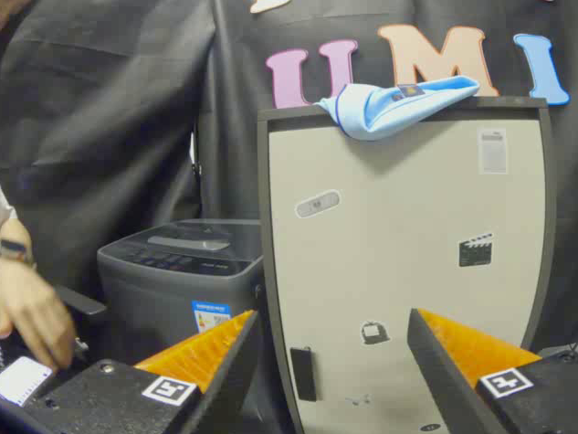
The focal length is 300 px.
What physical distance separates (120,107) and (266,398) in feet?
2.779

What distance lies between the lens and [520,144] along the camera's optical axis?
10.25 inches

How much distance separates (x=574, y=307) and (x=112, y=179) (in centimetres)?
151.9

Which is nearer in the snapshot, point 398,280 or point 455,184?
point 455,184

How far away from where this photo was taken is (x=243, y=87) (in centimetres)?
88.7

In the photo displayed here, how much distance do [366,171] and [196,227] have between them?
19.94 inches

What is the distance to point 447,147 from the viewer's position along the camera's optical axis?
0.291m

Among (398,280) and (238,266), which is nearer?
(398,280)

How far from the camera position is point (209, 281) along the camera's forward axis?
16.22 inches

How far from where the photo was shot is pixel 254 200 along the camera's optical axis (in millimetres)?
932

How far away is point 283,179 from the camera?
360mm

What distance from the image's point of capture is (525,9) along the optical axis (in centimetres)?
49.6

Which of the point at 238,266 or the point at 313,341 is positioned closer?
the point at 313,341

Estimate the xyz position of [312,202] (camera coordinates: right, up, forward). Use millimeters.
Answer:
(28, 20, 352)

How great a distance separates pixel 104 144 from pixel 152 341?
1.833 ft

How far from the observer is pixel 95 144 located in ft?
2.107

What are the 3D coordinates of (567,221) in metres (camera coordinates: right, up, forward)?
(0.804, -0.039, 0.592)
